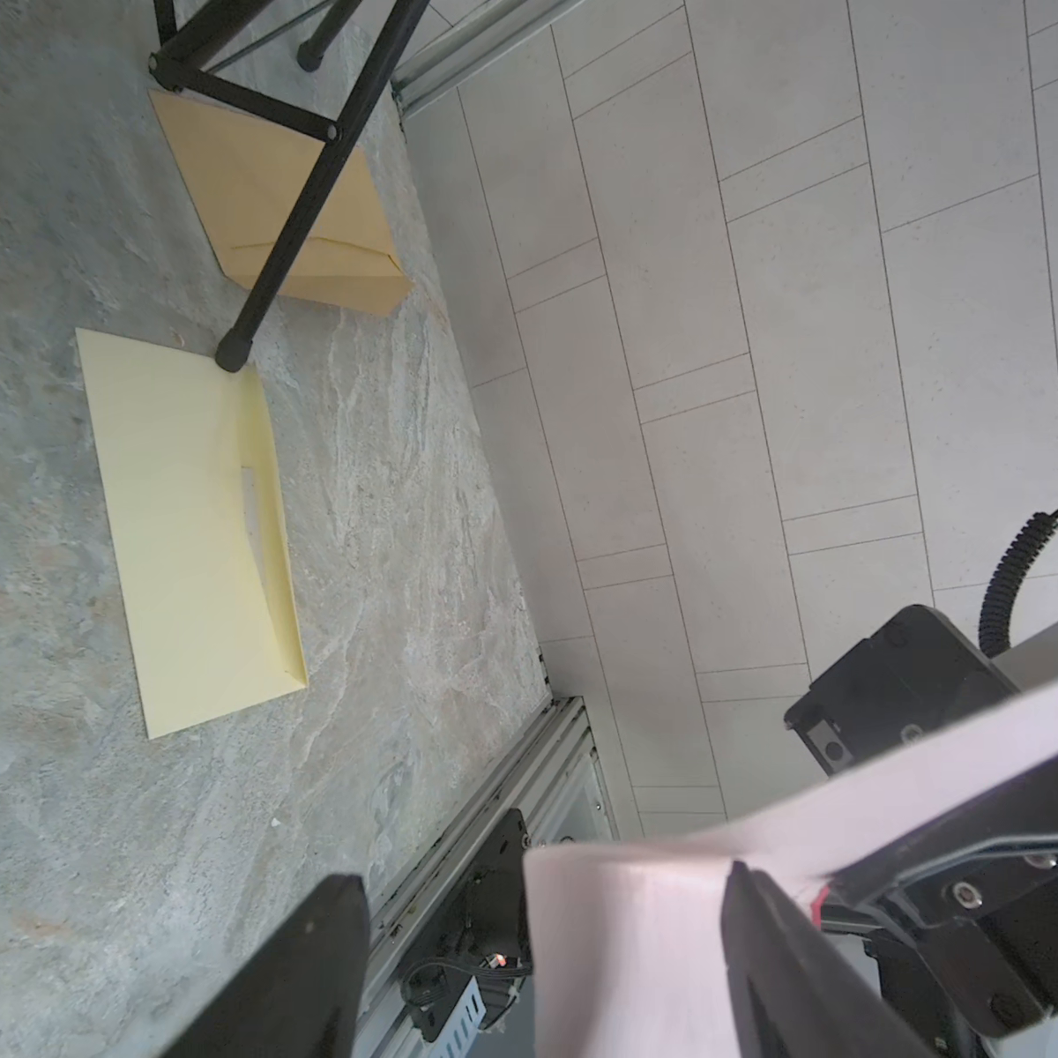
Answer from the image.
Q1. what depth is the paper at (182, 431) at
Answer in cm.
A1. It's 37.1 cm away.

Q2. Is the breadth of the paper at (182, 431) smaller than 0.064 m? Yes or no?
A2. No

